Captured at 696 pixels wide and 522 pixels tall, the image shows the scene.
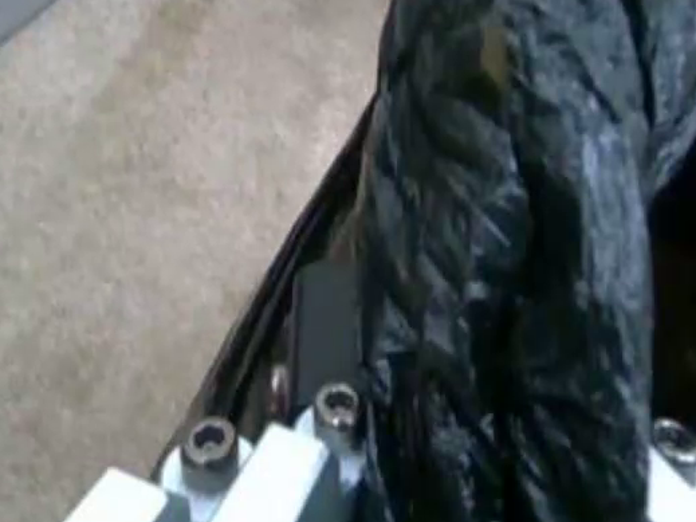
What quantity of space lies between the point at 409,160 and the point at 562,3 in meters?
0.026

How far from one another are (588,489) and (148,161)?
546mm

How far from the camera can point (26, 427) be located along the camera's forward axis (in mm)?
412

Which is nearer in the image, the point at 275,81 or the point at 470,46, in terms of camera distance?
the point at 470,46

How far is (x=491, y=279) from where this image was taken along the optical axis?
0.266 ft

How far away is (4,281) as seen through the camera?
0.455 m

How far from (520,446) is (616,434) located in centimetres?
1.1

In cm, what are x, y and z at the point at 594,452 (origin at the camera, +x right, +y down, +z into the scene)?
(2.7, 1.5, 7.1)

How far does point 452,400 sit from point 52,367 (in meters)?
0.420

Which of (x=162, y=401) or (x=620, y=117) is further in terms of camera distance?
(x=162, y=401)

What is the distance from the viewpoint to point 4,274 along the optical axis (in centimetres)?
45.7

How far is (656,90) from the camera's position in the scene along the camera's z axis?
9.4 cm

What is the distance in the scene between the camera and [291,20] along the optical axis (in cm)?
78.8

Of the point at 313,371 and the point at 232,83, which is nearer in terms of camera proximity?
the point at 313,371

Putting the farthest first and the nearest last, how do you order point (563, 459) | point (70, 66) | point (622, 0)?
1. point (70, 66)
2. point (622, 0)
3. point (563, 459)

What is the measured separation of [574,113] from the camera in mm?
81

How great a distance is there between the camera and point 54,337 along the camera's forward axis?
0.451 meters

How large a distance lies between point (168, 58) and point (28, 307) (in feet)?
0.889

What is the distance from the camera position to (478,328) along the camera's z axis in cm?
8.1

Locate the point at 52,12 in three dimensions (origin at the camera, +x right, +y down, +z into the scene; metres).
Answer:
(-0.280, -0.177, 0.613)

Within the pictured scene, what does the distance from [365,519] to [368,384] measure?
1.4 cm

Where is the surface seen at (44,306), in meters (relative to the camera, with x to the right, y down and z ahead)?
(-0.214, 0.024, 0.459)

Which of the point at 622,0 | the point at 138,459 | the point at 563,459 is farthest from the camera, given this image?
the point at 138,459
